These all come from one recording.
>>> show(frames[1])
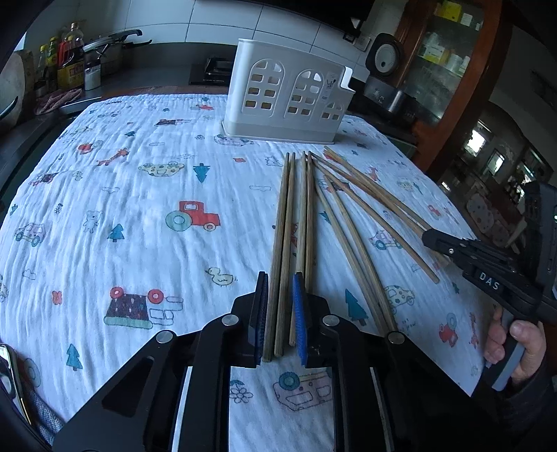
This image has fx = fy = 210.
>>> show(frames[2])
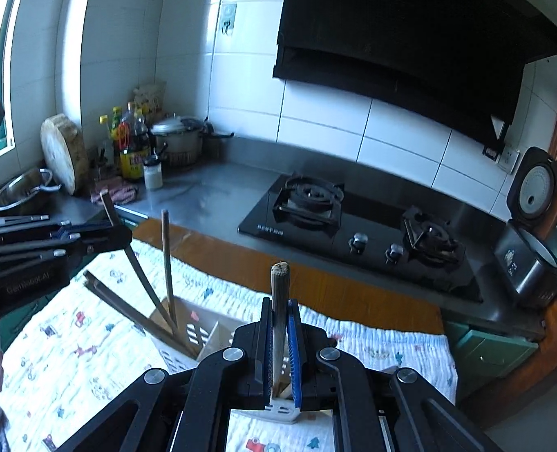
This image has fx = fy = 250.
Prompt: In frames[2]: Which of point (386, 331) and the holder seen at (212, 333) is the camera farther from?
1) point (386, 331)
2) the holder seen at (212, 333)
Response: 1)

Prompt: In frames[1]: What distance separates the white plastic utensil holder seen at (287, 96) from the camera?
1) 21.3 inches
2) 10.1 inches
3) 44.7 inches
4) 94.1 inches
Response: 2)

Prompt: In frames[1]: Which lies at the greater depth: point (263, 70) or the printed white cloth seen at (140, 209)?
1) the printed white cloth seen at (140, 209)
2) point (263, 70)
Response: 2)

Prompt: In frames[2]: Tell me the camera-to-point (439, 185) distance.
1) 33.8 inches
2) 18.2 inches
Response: 1)

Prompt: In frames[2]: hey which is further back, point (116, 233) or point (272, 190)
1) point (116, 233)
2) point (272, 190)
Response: 2)

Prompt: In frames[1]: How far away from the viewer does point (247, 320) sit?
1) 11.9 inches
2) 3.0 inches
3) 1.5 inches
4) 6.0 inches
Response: 2)

